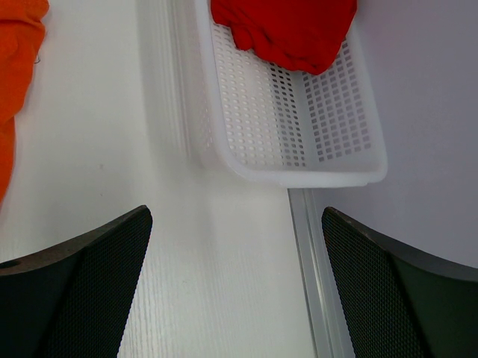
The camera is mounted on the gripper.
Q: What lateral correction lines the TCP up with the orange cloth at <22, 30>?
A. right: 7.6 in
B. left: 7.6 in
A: B
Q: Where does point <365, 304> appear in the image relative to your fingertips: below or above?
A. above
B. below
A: B
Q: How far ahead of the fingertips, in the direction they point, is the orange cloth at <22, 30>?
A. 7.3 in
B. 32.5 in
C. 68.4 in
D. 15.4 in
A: A
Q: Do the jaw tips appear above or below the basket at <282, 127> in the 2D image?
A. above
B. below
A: B
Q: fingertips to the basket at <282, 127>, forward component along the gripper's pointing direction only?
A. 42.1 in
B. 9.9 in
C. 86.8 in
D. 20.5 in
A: B
